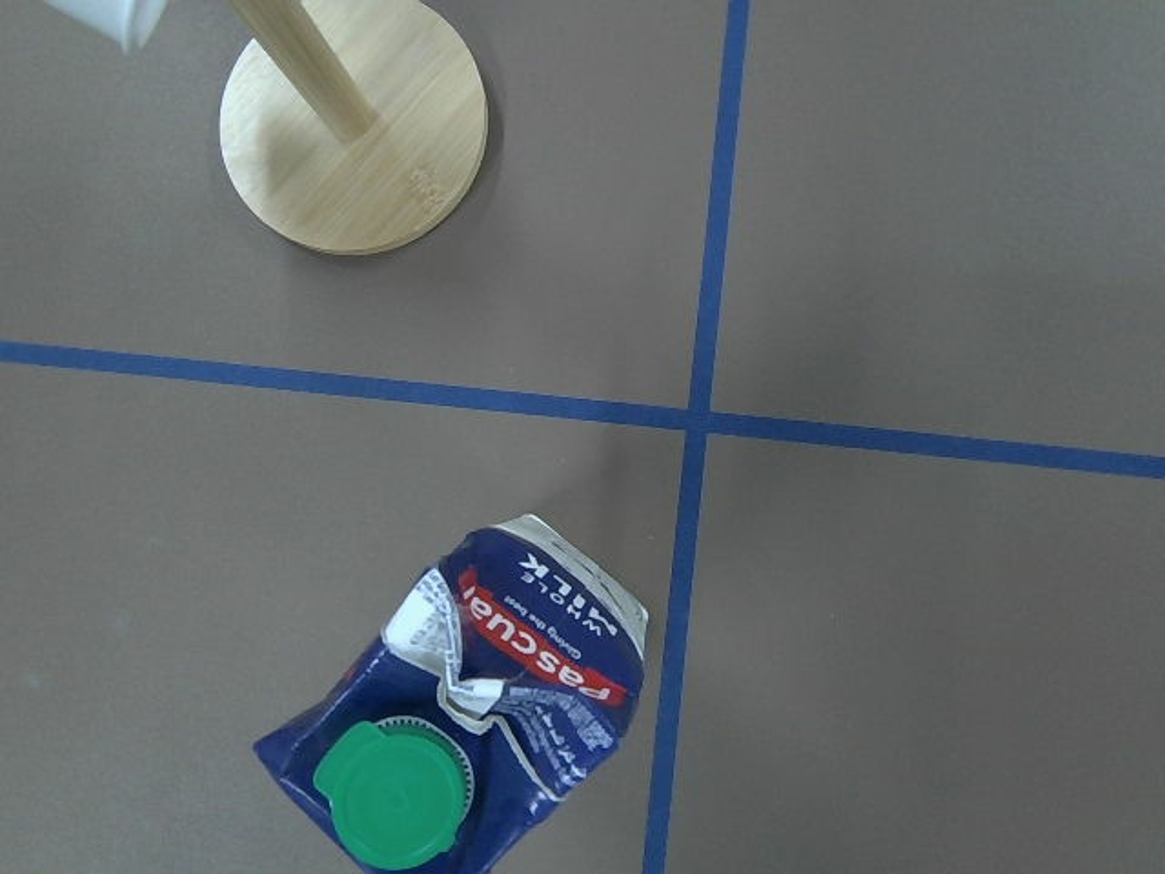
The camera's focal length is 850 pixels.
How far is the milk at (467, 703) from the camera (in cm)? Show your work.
Physical size ≈ 5.7 cm
Endpoints: (386, 624), (565, 799)
Size in pixels = √((565 − 386)² + (799 − 624)²) = 250 px
Depth = focal length × physical size ÷ size in pixels = 850 × 5.7 ÷ 250 = 19.4 cm
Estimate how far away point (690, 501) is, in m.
0.387
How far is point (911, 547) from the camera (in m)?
0.381
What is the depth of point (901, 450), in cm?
38.3
